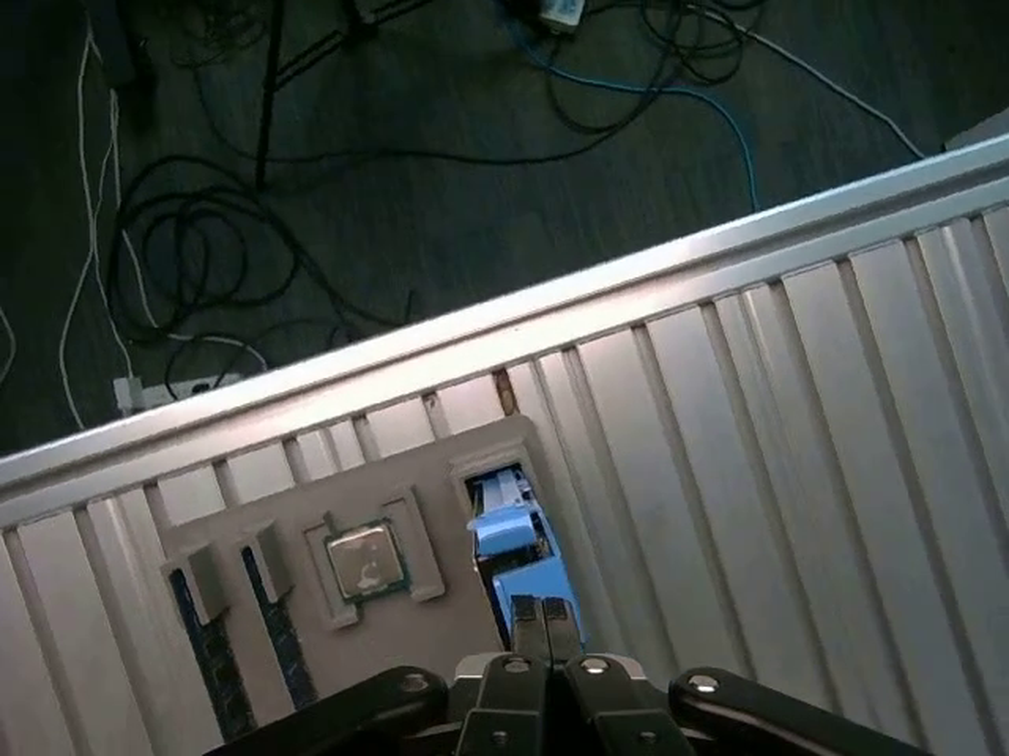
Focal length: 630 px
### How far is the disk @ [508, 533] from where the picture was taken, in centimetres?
about 17 centimetres

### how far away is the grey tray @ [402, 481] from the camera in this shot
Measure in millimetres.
about 330 millimetres

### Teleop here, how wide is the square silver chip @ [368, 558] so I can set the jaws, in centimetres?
about 3 centimetres

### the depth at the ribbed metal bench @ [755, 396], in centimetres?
about 34 centimetres

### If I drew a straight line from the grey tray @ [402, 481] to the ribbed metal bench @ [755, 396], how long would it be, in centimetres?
about 20 centimetres

